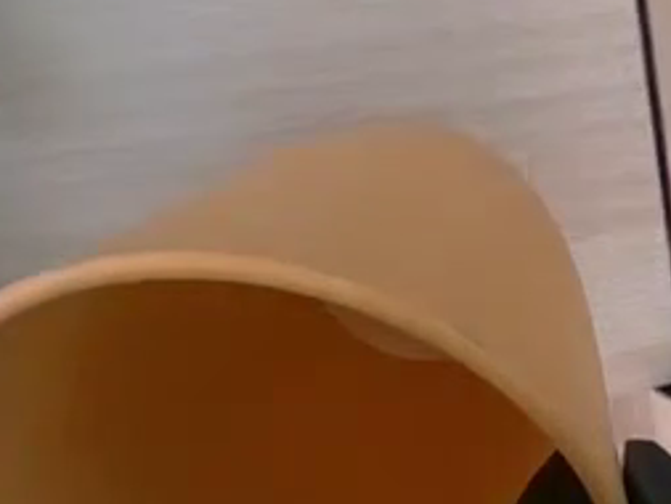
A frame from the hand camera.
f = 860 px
Q: How far does the camera sit from the spot at pixel [648, 205], in m? Answer in JSON.
A: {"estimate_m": 0.203}
Q: What's the additional depth of the spot at pixel [311, 351] compared with the spot at pixel [635, 481], in m? Answer in JSON.
A: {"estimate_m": 0.075}
Q: In this picture, how far from the camera is the spot at pixel [301, 54], in m? Answer in JSON.
A: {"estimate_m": 0.198}
Q: Tell me how far into the scene the spot at pixel [624, 343] sits, measured from the camera. [m] Answer in JSON.
A: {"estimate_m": 0.207}
Q: How far does the spot at pixel [72, 192] lie from the point of view of this shot, in m? Answer in JSON.
A: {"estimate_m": 0.202}
